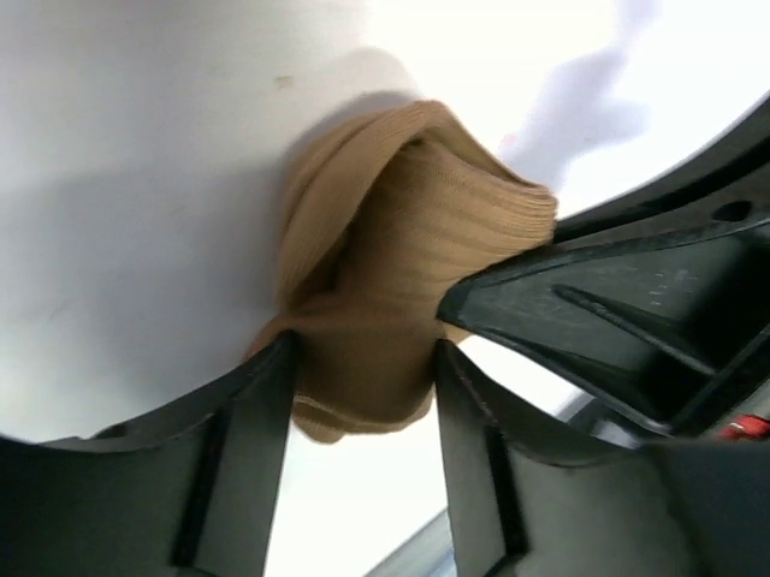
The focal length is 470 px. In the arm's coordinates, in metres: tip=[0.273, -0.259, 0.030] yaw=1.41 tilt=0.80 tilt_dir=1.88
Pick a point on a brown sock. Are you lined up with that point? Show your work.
Brown sock: at (400, 207)
Where the gripper would land if lowered vertically: (364, 347)
Gap right in the picture ≈ 0.009 m
Gap up in the picture ≈ 0.046 m
Picture right, in the arm's axes = (cos(yaw), sin(yaw)) = (cos(1.41), sin(1.41)) = (0.160, 0.987)
Picture up, in the arm's axes = (-sin(yaw), cos(yaw)) = (-0.987, 0.160)
Move = gap right × picture right + gap up × picture up = 0.009 × (0.160, 0.987) + 0.046 × (-0.987, 0.160) = (-0.044, 0.016) m
Target = tip + move = (0.273, -0.259) + (-0.044, 0.016) = (0.229, -0.243) m
Length of the move = √((-0.044)² + 0.016²) = 0.047 m
Lined up (within 0.02 m)? 0.047 ≥ 0.02, so no
